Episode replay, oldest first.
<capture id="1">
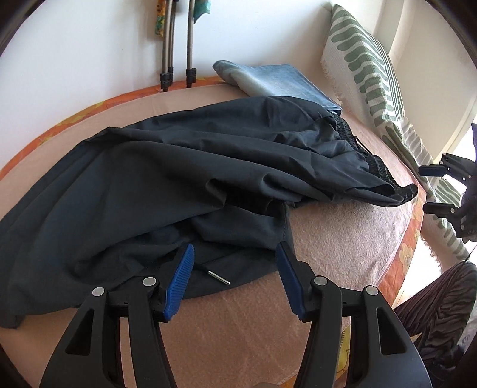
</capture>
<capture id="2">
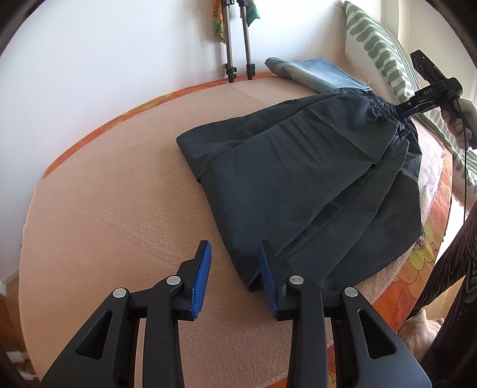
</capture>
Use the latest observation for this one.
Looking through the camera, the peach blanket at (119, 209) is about 20.5 cm away.
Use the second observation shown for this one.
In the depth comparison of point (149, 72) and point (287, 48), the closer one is point (149, 72).
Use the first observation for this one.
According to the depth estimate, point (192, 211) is 15.7 cm from the camera.
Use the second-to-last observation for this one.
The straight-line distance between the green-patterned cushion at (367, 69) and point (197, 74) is 56.7 cm.
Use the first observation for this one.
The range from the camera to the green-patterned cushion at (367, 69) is 38.5 cm.
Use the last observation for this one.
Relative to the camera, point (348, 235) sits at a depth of 14.4 cm.
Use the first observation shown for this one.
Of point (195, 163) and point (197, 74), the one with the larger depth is point (197, 74).
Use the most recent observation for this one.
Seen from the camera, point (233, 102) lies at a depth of 35.5 cm.
